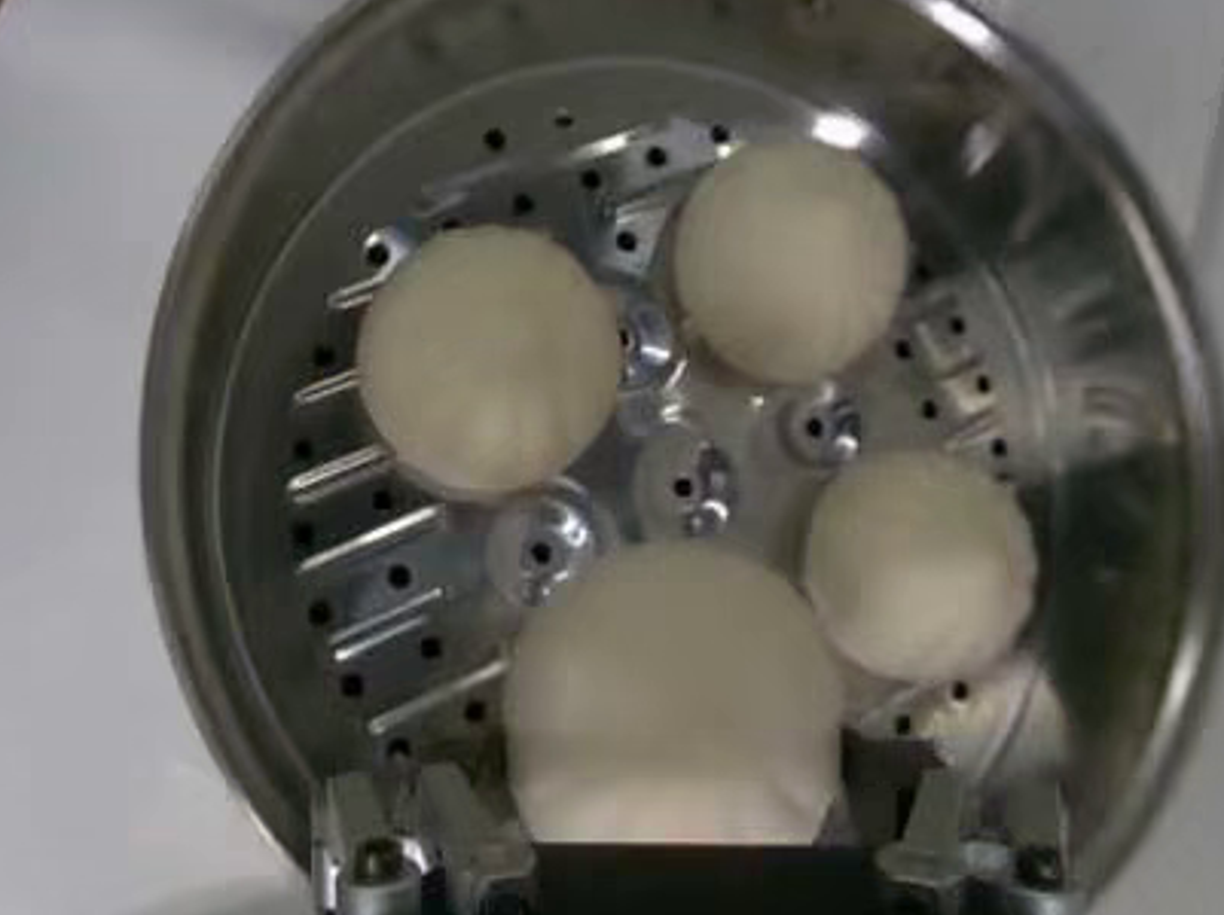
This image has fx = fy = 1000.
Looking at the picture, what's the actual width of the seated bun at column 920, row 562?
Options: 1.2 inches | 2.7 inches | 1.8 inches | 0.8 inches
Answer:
2.7 inches
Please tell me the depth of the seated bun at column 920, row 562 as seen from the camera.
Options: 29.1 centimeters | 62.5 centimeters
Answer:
29.1 centimeters
